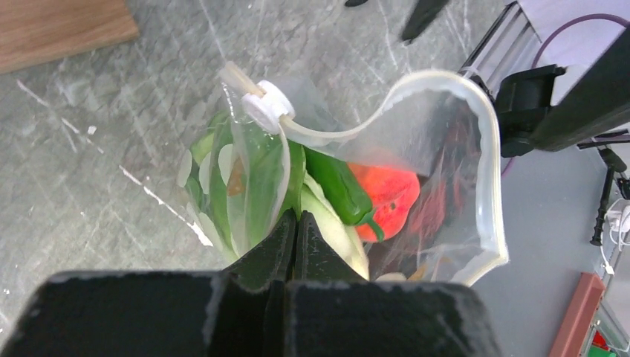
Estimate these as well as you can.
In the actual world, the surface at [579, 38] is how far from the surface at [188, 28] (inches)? 24.3
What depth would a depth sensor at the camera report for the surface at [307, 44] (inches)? 14.7
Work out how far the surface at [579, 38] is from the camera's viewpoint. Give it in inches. 21.0
